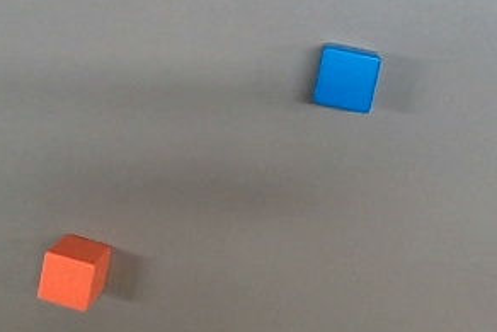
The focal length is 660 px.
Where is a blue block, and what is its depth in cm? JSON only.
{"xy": [344, 77], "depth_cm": 55.8}
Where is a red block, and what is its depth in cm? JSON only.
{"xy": [77, 264], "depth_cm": 61.5}
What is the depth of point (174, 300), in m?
0.665
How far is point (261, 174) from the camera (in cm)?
63.1
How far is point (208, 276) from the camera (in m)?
0.656
